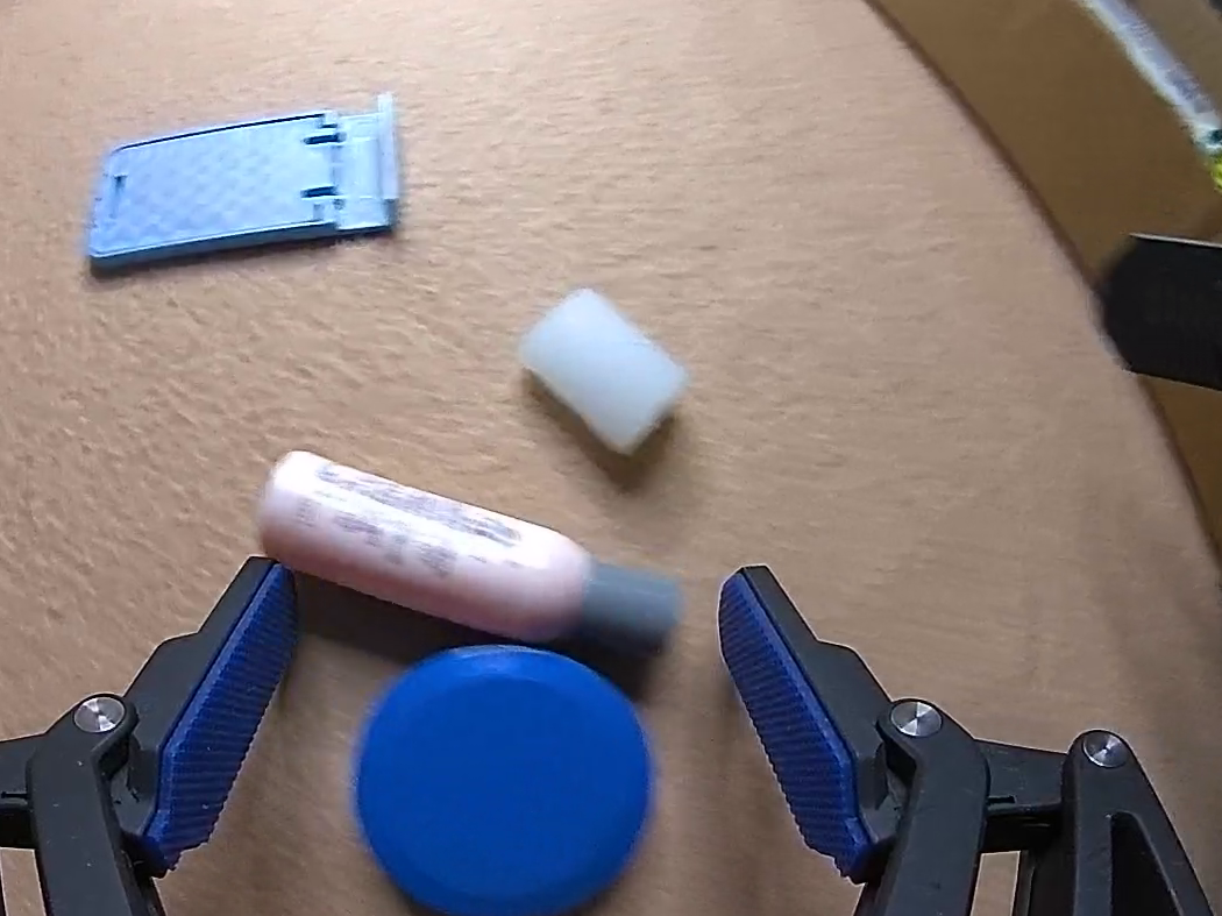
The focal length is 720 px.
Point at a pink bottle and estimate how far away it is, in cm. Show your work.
Position in the image: (413, 533)
Edge pixels: (449, 622), (485, 509)
Apparent span = sqrt((485 - 449)**2 + (622 - 509)**2) = 119 px
Real span ~ 2.0 cm
Distance from the camera = focal length * real span / apparent span = 720 * 2.0 / 119 = 12.1 cm
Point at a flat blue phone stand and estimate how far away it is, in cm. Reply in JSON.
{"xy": [250, 184], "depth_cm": 16.0}
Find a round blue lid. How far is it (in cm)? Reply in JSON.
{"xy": [503, 783], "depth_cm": 10.1}
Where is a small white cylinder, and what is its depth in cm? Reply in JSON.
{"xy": [605, 370], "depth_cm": 13.5}
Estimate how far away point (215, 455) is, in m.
0.137
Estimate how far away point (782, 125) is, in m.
0.183
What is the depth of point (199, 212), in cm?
15.6
